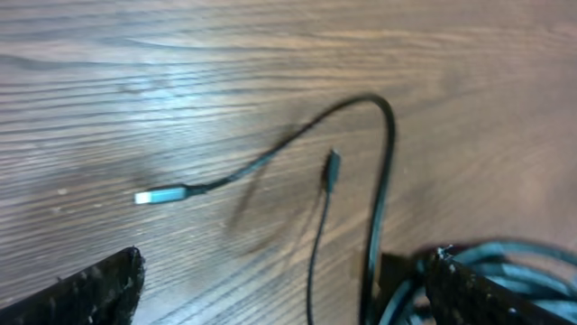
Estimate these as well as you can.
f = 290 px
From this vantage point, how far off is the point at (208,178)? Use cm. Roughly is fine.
21 cm

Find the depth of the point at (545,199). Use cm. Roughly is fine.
46 cm

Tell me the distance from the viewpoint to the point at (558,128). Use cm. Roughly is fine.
47 cm

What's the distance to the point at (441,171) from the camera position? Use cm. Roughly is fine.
33 cm

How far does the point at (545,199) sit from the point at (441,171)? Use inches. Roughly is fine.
11 in

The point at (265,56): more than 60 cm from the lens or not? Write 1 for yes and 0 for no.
0

